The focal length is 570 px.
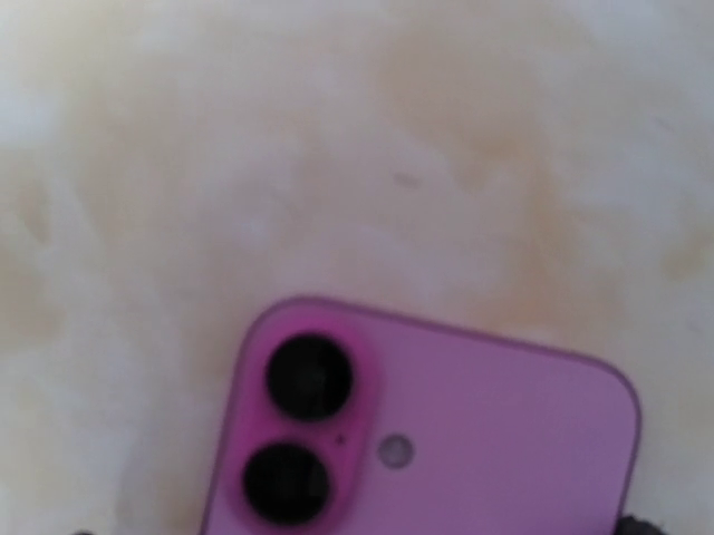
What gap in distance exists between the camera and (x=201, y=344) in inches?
3.99

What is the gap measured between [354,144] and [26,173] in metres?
0.068

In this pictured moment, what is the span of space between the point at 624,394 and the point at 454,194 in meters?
0.047

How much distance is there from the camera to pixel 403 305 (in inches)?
3.95

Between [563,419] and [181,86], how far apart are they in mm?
95

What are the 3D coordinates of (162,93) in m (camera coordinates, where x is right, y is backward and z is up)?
(-0.037, -0.107, 0.035)

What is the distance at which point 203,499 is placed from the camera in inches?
3.88

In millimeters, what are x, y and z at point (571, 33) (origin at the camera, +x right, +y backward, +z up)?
(44, -104, 46)

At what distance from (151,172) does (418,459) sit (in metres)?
0.072

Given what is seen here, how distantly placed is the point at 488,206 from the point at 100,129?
0.252ft

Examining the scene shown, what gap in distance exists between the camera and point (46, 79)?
109 millimetres

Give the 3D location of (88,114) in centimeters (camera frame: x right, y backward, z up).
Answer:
(-5.3, -10.7, 3.1)

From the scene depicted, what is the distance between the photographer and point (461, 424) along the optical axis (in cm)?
9.3

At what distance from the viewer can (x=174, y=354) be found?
4.00 inches

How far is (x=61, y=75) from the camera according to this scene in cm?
10.9

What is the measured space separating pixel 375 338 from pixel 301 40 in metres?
0.059

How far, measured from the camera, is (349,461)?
3.64 inches

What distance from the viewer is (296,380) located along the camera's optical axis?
0.093 m
